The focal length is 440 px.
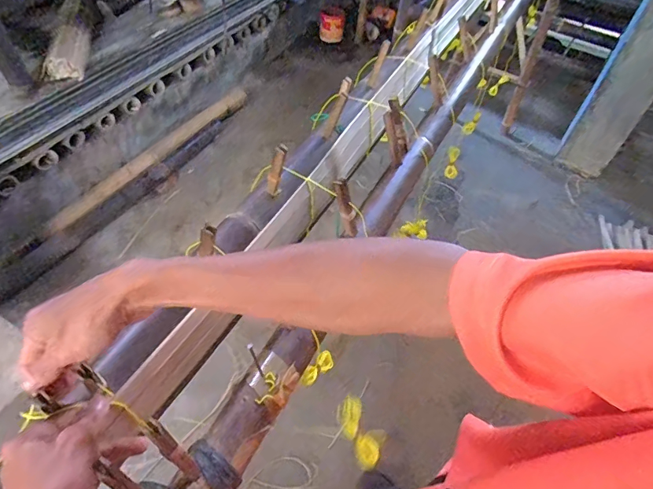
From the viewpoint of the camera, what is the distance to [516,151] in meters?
1.960

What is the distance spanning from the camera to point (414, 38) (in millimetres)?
857

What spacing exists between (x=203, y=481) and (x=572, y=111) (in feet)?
7.132

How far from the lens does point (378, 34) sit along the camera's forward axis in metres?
2.272

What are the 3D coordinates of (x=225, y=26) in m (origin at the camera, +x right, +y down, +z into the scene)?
(-0.403, -0.870, 1.743)

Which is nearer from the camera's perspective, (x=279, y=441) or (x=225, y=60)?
(x=279, y=441)

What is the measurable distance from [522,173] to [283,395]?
5.833ft

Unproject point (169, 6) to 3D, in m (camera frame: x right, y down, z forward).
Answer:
(-0.555, -0.842, 1.548)

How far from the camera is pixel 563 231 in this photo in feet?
5.525

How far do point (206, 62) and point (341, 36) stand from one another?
786mm

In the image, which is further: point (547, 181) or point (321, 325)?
point (547, 181)

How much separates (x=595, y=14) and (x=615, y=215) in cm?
89.9

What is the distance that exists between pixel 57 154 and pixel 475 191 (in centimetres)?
150.9

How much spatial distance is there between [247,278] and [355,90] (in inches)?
23.54

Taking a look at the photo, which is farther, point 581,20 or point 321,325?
point 581,20

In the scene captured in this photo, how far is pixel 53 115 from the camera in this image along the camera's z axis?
135.4 cm

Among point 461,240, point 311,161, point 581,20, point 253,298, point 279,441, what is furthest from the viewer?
point 581,20

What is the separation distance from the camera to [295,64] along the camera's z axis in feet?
7.096

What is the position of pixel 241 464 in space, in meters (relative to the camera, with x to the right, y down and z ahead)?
(-0.073, 0.191, 0.380)

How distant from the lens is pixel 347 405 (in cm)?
49.8

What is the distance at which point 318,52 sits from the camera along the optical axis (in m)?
2.225

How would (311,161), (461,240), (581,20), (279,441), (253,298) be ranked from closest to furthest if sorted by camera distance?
(253,298) < (311,161) < (279,441) < (461,240) < (581,20)

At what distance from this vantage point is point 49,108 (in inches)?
52.71
